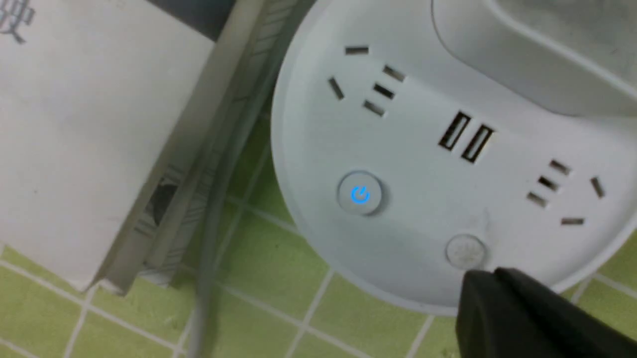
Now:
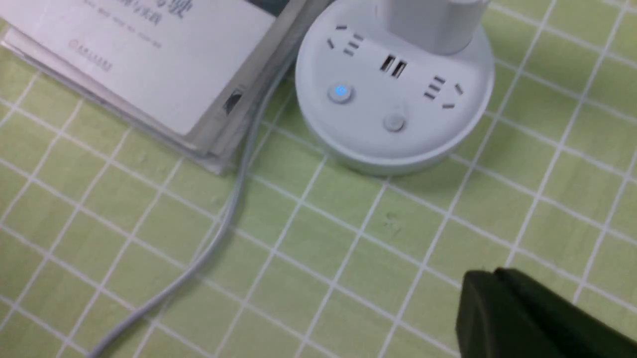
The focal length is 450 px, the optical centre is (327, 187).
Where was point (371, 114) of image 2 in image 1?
[421, 235]
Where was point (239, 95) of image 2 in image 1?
[172, 186]
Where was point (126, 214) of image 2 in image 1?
[45, 340]
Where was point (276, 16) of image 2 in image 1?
[216, 36]
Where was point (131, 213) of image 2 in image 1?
[52, 339]
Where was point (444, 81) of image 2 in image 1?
[569, 171]
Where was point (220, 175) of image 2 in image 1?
[170, 285]
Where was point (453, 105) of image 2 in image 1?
[582, 220]
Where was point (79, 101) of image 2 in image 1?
out of view
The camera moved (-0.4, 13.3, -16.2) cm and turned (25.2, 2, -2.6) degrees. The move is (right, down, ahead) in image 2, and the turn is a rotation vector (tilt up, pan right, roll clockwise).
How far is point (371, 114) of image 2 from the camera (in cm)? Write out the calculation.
Match in image 1: (421, 235)
Lens distortion: small
With the camera's turn undone = (421, 235) rotated by (-25.2, -2, 2.6) degrees = (411, 464)
Parallax in y = 464 - 114 = 350 px
Pixels from centre = 464 - 187 = 277 px
Depth = (focal length · move down - pixels from centre · move ahead) / parallax = (450 · 13.3 - 277 · (-16.2)) / 350 = (5985 - (-4487.4)) / 350 = 10472.4 / 350 = 29.9 cm
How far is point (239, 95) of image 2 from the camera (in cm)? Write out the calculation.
Match in image 1: (172, 186)
Lens distortion: small
With the camera's turn undone = (172, 186) rotated by (-25.2, -2, 2.6) degrees = (133, 390)
Parallax in y = 390 - 95 = 295 px
Pixels from centre = 390 - 187 = 203 px
Depth = (focal length · move down - pixels from centre · move ahead) / parallax = (450 · 13.3 - 203 · (-16.2)) / 295 = (5985 - (-3288.6)) / 295 = 9273.6 / 295 = 31.4 cm
